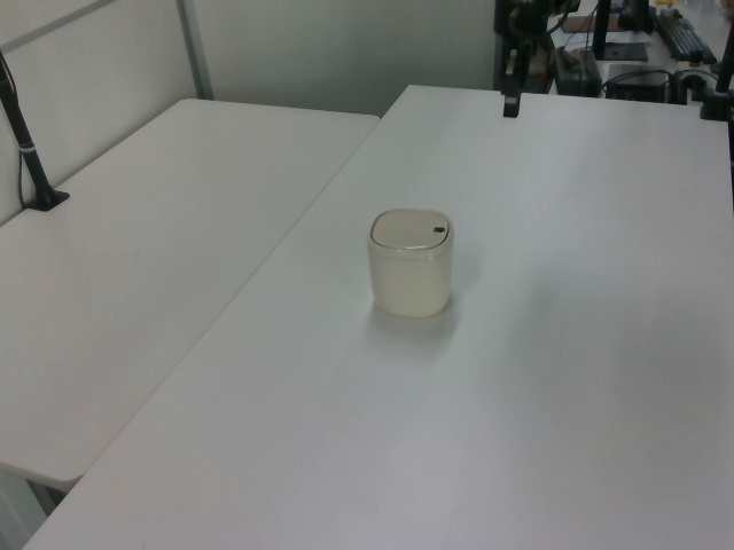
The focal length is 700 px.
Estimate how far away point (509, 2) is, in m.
0.949
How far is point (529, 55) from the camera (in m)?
0.985
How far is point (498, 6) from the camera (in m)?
0.957
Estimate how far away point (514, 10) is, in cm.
94.1
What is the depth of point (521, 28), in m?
0.950
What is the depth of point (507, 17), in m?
0.950
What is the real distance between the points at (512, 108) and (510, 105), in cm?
0.4
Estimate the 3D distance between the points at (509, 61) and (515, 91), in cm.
4.7
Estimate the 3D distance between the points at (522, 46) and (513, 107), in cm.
10.1
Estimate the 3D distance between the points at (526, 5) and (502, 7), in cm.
3.2
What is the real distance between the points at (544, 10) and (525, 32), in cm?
3.6
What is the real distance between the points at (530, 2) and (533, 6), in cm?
2.5
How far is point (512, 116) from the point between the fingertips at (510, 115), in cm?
0.8
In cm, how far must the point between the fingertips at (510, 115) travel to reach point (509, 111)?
1.7
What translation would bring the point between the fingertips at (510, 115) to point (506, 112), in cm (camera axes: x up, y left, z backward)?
0.0, 1.0, 1.4
